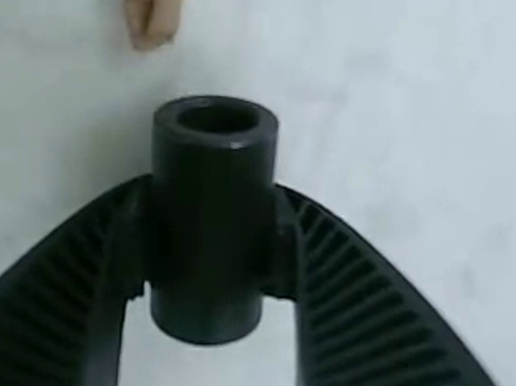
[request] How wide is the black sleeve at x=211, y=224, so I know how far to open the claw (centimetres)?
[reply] 2.1 cm
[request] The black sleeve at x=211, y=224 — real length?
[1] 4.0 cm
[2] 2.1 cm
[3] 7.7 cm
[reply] 1
